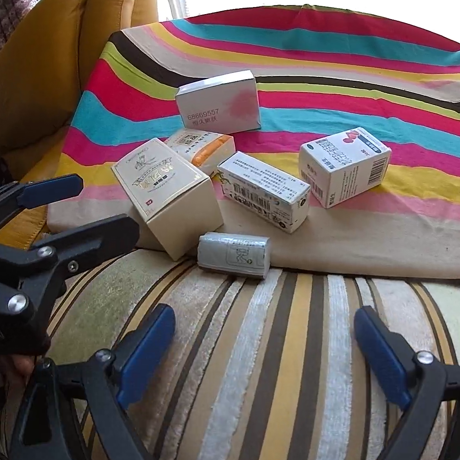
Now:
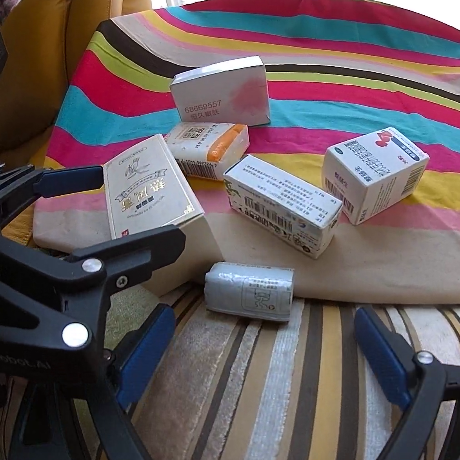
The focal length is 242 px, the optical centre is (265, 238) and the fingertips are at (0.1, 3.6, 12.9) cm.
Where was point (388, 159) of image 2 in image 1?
[352, 152]
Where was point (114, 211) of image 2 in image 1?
[133, 191]
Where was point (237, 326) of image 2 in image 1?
[223, 283]
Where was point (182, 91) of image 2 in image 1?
[184, 101]
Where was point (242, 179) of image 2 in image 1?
[231, 169]
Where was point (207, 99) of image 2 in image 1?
[206, 108]
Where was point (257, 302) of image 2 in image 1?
[238, 256]
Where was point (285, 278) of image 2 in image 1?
[261, 240]
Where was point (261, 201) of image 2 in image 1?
[246, 186]
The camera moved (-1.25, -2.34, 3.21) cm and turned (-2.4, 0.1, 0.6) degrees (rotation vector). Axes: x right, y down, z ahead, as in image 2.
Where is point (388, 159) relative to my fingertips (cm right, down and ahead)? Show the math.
In image 1: (352, 152)
Lens distortion: too large to triangulate
Estimated depth ~ 13.4 cm
Right of the camera ~ 7.8 cm
Down from the camera ~ -5.1 cm
From the fingertips = (right, down, depth) - fingertips = (7.8, -5.1, 13.4) - (0.1, 3.6, 12.9) = (7.7, -8.7, 0.5) cm
Between the fingers? no
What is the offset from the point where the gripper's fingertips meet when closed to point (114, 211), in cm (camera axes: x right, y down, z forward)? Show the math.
In image 1: (133, 191)
Lens distortion: too large to triangulate
Estimated depth ~ 11.7 cm
Right of the camera ~ -8.5 cm
Down from the camera ~ -1.5 cm
From the fingertips = (right, down, depth) - fingertips = (-8.5, -1.5, 11.7) - (0.1, 3.6, 12.9) = (-8.6, -5.1, -1.2) cm
Between the fingers? no
